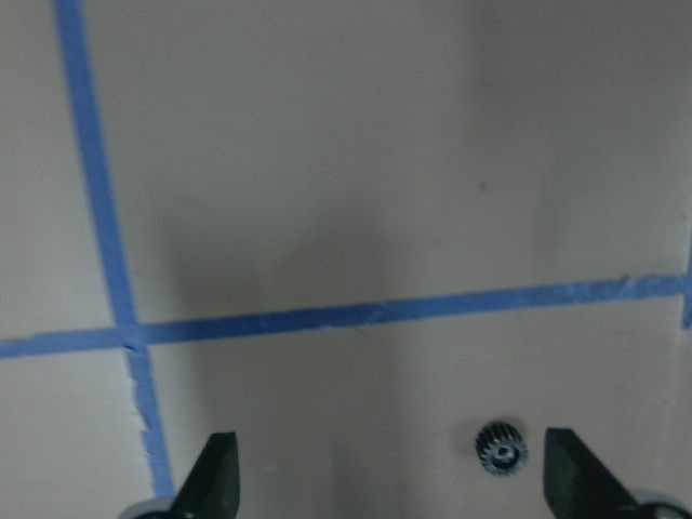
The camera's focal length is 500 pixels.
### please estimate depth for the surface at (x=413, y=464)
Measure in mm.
~223 mm.

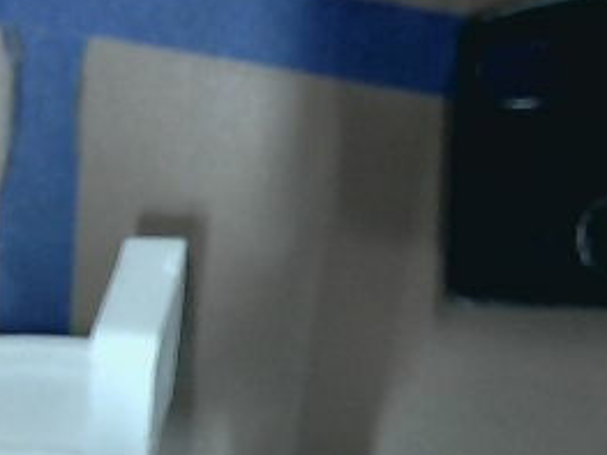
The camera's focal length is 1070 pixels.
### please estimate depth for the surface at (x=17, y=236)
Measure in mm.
~146 mm.

